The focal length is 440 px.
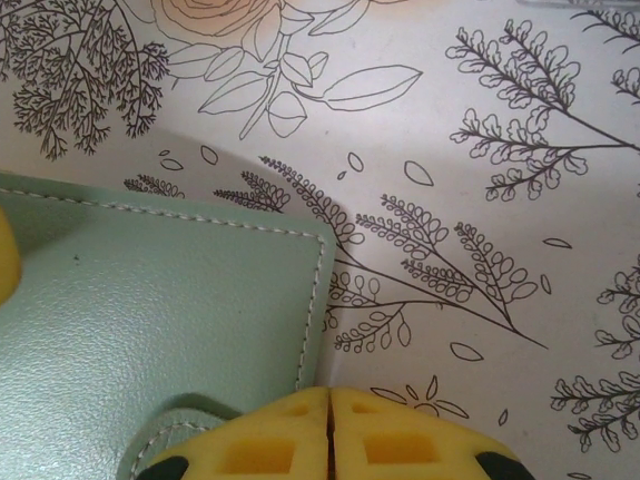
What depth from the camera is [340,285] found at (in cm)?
9.3

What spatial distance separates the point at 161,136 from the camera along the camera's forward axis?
10.4 centimetres

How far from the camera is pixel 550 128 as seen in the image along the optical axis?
0.081 meters

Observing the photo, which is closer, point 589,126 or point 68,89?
point 589,126

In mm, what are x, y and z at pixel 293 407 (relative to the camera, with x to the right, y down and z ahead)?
(-5, 31, 80)

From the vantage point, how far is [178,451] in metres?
0.066

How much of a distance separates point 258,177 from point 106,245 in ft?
0.116

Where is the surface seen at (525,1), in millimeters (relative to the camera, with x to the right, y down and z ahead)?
(39, -45, 81)

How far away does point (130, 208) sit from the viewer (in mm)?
91

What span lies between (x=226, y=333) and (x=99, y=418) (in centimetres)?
3.4

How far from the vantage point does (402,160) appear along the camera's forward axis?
8.9cm

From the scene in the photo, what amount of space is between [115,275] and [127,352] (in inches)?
0.65

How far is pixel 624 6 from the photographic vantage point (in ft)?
0.251

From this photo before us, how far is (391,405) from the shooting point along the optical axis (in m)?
0.080

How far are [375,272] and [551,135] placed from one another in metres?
0.043

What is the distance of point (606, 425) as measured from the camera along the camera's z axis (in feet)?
0.260

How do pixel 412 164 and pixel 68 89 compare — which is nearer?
pixel 412 164

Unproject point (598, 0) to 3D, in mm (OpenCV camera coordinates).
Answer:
(51, -44, 78)

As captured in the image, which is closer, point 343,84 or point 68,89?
point 343,84

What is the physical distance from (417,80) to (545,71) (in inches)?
0.93

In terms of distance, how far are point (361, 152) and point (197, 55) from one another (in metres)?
0.046
